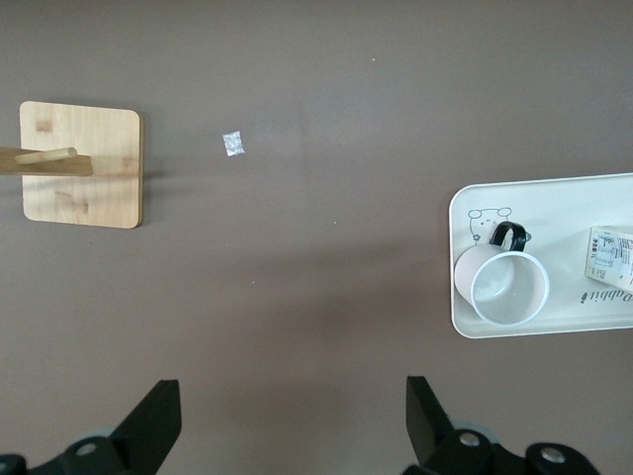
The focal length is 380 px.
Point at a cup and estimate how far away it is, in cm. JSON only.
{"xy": [504, 282], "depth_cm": 54.3}
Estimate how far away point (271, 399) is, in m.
0.576
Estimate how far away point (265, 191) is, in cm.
52.8
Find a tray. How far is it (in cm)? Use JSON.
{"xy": [559, 210], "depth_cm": 52.5}
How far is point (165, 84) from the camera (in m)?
0.507
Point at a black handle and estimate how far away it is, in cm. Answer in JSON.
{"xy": [519, 237], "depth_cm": 46.2}
